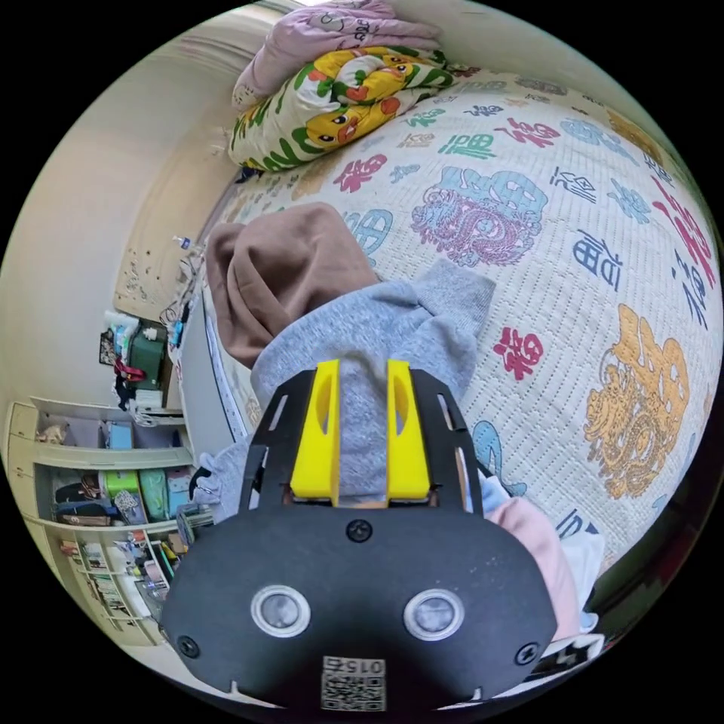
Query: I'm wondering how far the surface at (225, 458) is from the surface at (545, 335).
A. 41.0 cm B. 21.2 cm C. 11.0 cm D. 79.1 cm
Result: D
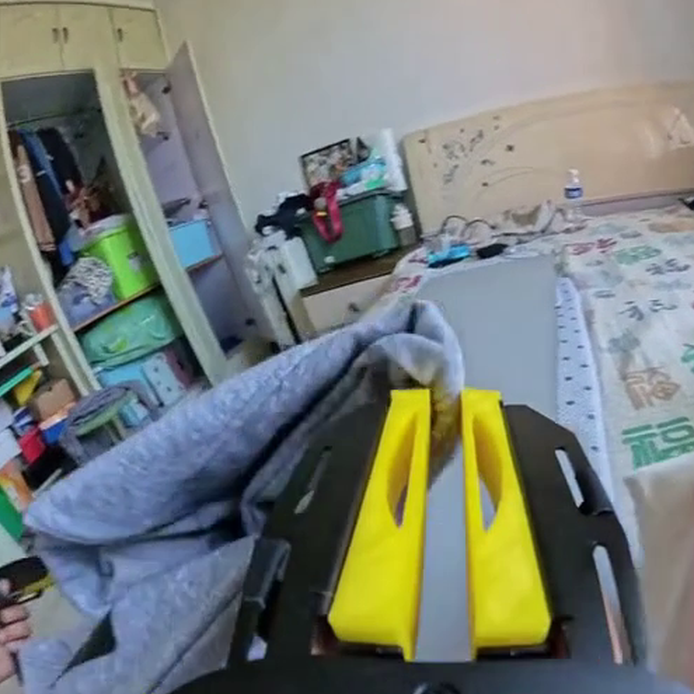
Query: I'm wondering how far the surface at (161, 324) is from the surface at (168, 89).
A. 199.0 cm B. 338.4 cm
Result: A
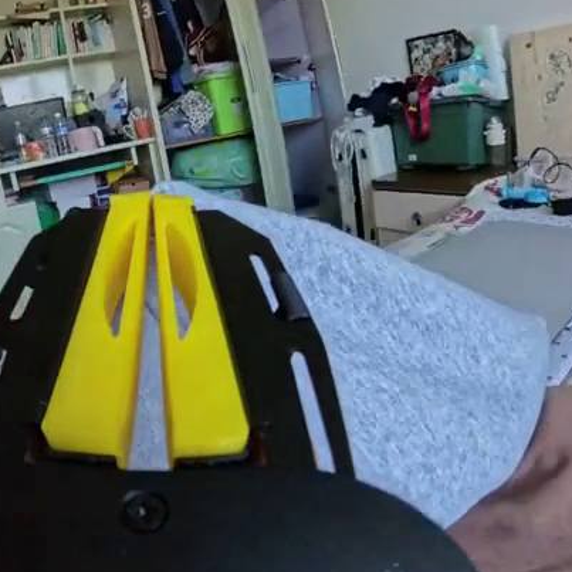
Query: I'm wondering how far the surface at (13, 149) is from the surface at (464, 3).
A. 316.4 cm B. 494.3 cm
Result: A
